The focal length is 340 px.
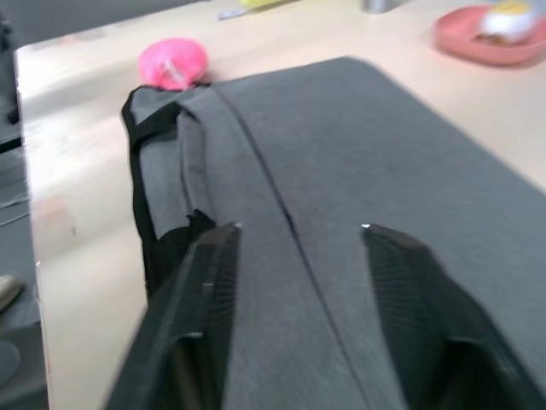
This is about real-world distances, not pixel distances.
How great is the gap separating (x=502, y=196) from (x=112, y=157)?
31.7cm

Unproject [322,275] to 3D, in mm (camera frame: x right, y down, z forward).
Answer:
(27, 40, 182)

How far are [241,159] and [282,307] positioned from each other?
0.405ft

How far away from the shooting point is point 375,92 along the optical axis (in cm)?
32.5

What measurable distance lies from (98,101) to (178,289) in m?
0.40

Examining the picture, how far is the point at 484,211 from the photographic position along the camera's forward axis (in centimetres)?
21.3

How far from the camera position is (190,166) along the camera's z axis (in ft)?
0.79

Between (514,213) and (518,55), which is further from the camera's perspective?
(518,55)

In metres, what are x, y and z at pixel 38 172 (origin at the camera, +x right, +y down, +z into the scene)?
(-0.211, -0.026, 0.298)

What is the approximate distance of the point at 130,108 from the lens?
34.6 cm

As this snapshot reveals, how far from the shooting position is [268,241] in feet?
0.66

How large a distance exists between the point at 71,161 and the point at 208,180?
159mm

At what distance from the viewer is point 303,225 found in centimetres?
20.8

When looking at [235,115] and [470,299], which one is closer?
[470,299]

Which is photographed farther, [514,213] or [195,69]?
[195,69]

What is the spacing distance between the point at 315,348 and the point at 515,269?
12.2 cm

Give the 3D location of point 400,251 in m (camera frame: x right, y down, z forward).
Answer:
(0.030, 0.012, 0.078)

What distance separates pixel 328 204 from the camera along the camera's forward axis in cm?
21.9

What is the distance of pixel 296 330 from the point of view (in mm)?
161

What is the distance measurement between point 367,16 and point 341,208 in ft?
1.60

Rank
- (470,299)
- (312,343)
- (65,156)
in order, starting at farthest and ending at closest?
(65,156)
(312,343)
(470,299)

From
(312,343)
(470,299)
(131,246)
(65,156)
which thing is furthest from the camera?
(65,156)

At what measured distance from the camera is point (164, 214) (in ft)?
0.74
